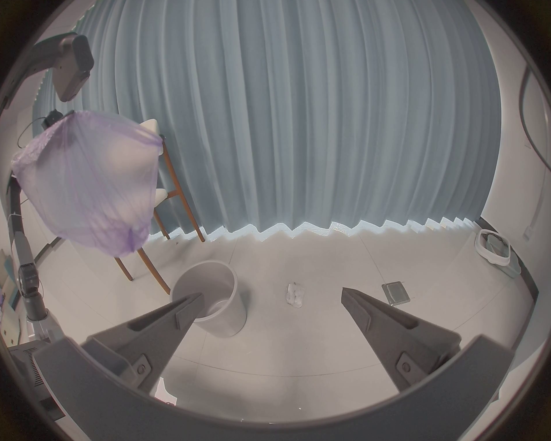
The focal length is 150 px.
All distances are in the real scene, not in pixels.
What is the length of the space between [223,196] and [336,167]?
64.3 centimetres

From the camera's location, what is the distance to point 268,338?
463 mm

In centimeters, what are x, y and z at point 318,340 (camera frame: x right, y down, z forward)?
(15.5, 43.1, 43.8)

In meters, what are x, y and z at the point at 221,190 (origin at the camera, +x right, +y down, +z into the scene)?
(-0.308, -0.171, 0.828)

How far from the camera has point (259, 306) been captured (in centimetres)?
58.4

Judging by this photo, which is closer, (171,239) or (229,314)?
(229,314)

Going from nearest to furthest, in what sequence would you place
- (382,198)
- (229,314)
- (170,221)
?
(229,314), (382,198), (170,221)

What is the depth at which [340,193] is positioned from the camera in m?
0.847

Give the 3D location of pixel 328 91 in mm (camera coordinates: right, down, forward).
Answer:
(242, -582, 527)

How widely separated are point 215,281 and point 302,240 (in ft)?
1.876

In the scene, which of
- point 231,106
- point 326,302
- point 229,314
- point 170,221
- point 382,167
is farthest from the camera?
point 170,221

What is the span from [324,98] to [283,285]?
89.6cm

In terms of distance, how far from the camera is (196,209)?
0.901 metres

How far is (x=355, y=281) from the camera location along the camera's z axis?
633 millimetres

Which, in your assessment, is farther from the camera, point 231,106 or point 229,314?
point 231,106

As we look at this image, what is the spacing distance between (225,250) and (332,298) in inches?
26.20

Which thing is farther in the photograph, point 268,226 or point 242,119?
point 268,226

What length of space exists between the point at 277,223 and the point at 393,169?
83.3 centimetres

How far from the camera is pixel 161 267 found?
2.592 ft

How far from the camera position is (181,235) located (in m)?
1.084

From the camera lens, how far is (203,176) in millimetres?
844

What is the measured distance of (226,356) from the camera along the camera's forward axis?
405mm

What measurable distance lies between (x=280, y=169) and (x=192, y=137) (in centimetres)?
53.8
